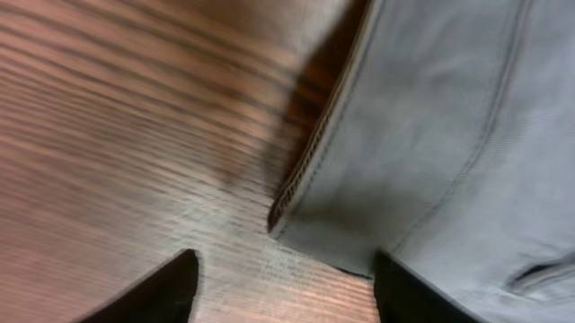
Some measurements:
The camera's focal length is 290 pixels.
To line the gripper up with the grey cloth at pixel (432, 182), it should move 64mm to the right and 8mm up.
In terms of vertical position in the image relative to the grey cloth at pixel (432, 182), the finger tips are further down.
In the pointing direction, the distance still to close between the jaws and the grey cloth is 40mm.
